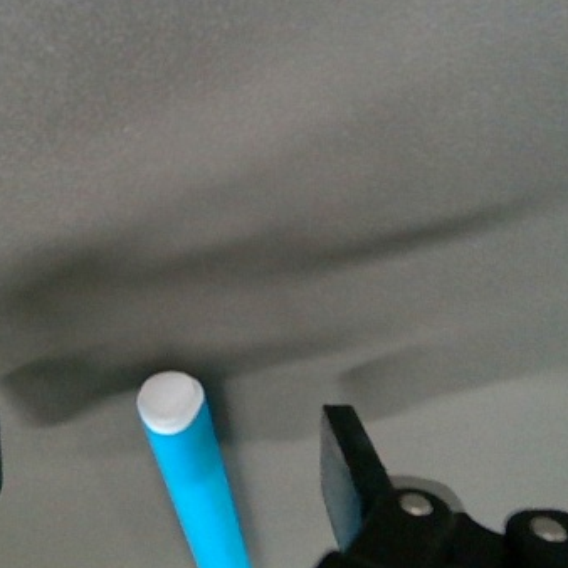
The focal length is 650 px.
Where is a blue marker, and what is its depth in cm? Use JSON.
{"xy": [172, 402], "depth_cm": 13.9}
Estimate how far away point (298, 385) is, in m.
0.155
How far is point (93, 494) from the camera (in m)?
0.182
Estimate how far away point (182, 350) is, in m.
0.147
